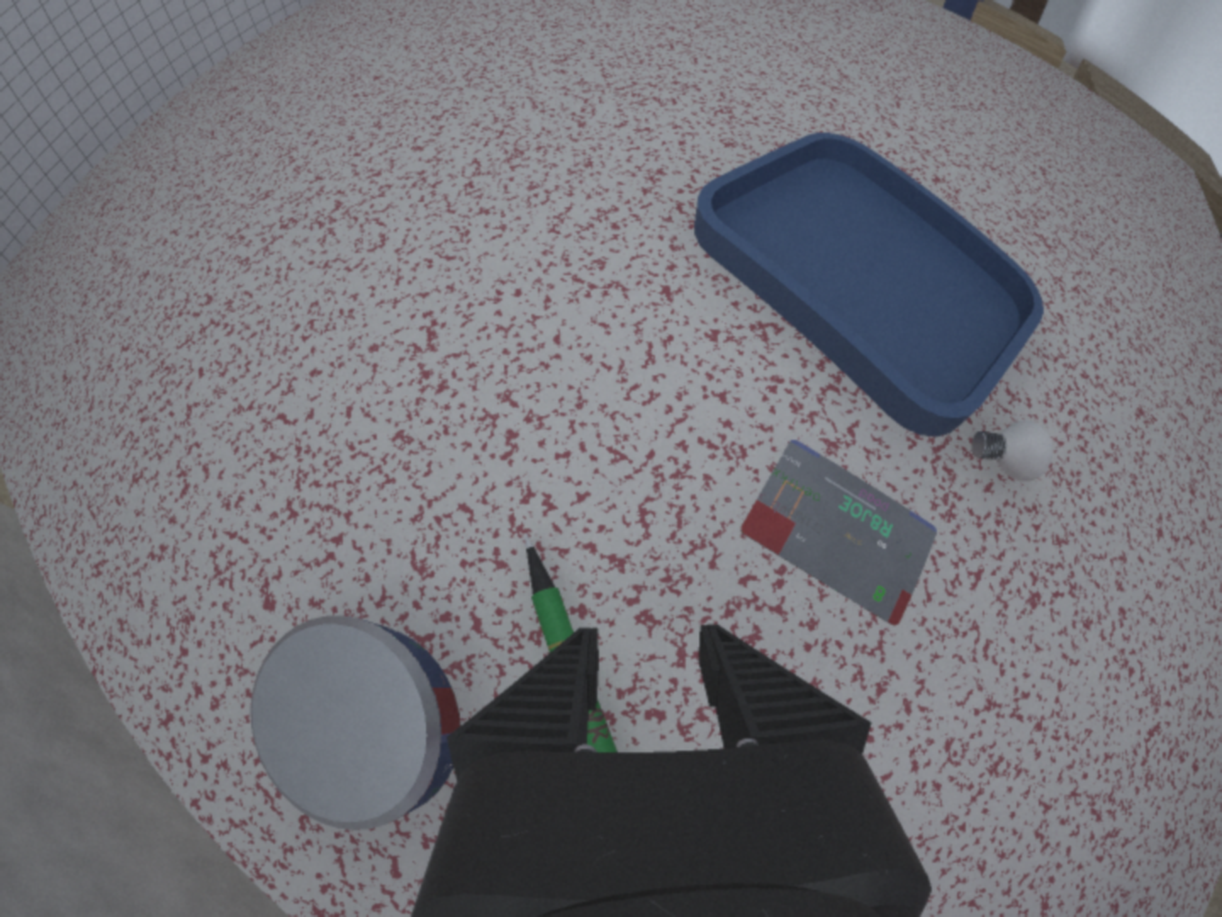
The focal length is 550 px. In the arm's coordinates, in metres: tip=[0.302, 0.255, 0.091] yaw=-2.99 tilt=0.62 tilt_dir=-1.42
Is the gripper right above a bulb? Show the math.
Bulb: at (1015, 449)
Spot straight below the gripper: (643, 651)
Error right in the picture ≈ 0.187 m
Error up in the picture ≈ 0.077 m
Picture right, in the arm's axes = (cos(yaw), sin(yaw)) = (cos(-2.99), sin(-2.99)) = (-0.989, -0.151)
Picture up, in the arm's axes = (-sin(yaw), cos(yaw)) = (0.151, -0.989)
Move = error right * picture right + error up * picture up = 0.187 * (-0.989, -0.151) + 0.077 * (0.151, -0.989) = (-0.173, -0.104) m
Target = tip + move = (0.302, 0.255) + (-0.173, -0.104) = (0.129, 0.151) m
Length of the move = sqrt((-0.173)^2 + (-0.104)^2) = 0.202 m
Lined up (within 0.02 m)? 0.202 >= 0.02, so no
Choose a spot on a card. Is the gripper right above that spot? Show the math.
Card: at (840, 532)
Spot straight below the gripper: (643, 651)
Error right in the picture ≈ 0.090 m
Error up in the picture ≈ 0.047 m
Picture right, in the arm's axes = (cos(yaw), sin(yaw)) = (cos(-2.99), sin(-2.99)) = (-0.989, -0.151)
Picture up, in the arm's axes = (-sin(yaw), cos(yaw)) = (0.151, -0.989)
Move = error right * picture right + error up * picture up = 0.090 * (-0.989, -0.151) + 0.047 * (0.151, -0.989) = (-0.082, -0.060) m
Target = tip + move = (0.302, 0.255) + (-0.082, -0.060) = (0.220, 0.195) m
Length of the move = sqrt((-0.082)^2 + (-0.060)^2) = 0.102 m
Lined up (within 0.02 m)? 0.102 >= 0.02, so no
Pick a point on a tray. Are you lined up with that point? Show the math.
Tray: at (873, 275)
Spot straight below the gripper: (643, 651)
Error right in the picture ≈ 0.144 m
Error up in the picture ≈ 0.199 m
Picture right, in the arm's axes = (cos(yaw), sin(yaw)) = (cos(-2.99), sin(-2.99)) = (-0.989, -0.151)
Picture up, in the arm's axes = (-sin(yaw), cos(yaw)) = (0.151, -0.989)
Move = error right * picture right + error up * picture up = 0.144 * (-0.989, -0.151) + 0.199 * (0.151, -0.989) = (-0.112, -0.219) m
Target = tip + move = (0.302, 0.255) + (-0.112, -0.219) = (0.190, 0.036) m
Length of the move = sqrt((-0.112)^2 + (-0.219)^2) = 0.246 m
Lined up (within 0.02 m)? 0.246 >= 0.02, so no
